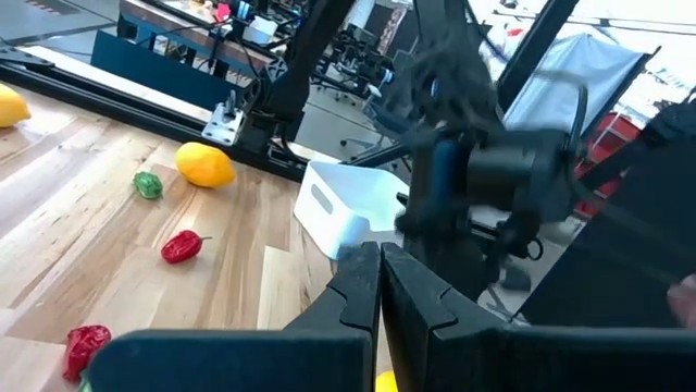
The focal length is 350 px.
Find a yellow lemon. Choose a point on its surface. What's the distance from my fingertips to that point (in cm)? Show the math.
Where the fingertips would meet: at (382, 260), depth ≈ 11.0 cm
Yellow lemon: at (203, 163), depth ≈ 46.0 cm
Ahead = object depth - fingertip depth = 46.0 - 11.0 = 35.0 cm
Right of the fingertips ≈ -20.2 cm
Down from the fingertips ≈ -6.5 cm
Distance = √(ahead² + right² + down²) = √(35.0² + (-20.2)² + (-6.5)²) = 40.9 cm
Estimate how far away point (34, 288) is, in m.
0.270
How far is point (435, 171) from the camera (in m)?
0.312
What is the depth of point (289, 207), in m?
0.542
